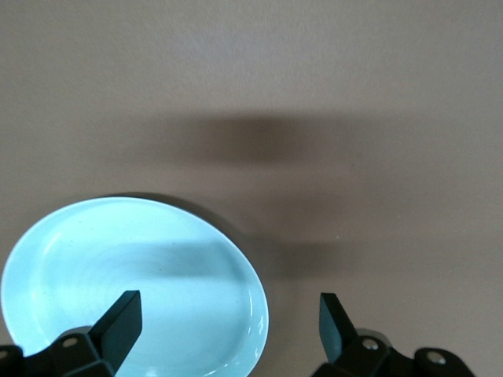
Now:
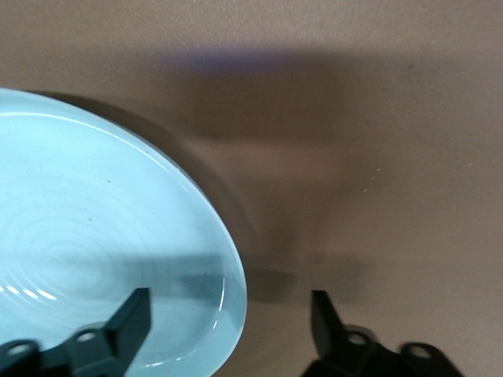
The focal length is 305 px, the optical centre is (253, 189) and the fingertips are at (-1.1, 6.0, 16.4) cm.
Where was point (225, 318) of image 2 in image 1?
[256, 324]
